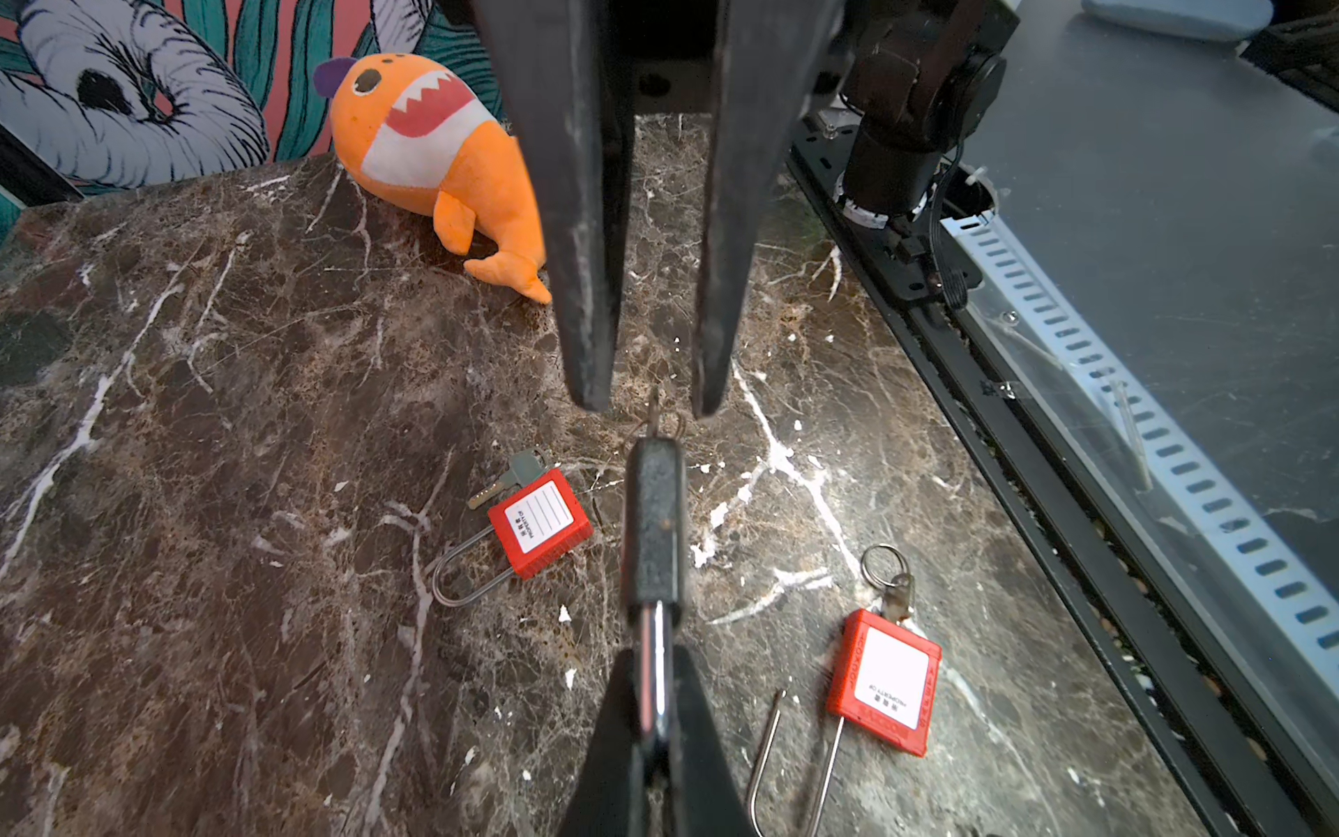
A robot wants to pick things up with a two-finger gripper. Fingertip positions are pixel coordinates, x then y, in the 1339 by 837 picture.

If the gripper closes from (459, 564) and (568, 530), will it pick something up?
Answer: No

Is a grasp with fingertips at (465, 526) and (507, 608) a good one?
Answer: Yes

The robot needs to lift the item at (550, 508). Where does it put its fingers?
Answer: [[490, 504], [536, 598]]

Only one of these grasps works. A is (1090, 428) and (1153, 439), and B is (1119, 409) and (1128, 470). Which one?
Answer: A

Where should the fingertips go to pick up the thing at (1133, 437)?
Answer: [[1098, 434], [1146, 438]]

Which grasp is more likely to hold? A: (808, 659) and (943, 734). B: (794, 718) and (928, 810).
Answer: A

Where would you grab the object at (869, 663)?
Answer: [[815, 646], [943, 715]]

